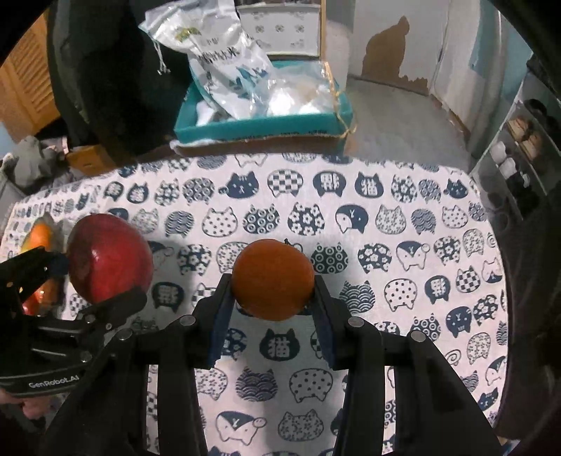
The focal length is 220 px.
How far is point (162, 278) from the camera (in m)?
0.213
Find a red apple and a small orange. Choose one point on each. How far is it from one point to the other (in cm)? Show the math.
Red apple: at (109, 257), depth ~ 11.0 cm
Small orange: at (271, 274), depth ~ 9.6 cm
Difference in the image plane ~ 10.4 cm
Depth difference = 11.0 - 9.6 = 1.4 cm
Straight-line distance = sqrt(difference in the image plane**2 + depth difference**2) = sqrt(10.4**2 + 1.4**2) = 10.5 cm
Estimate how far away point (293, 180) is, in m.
0.244
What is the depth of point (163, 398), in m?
0.039
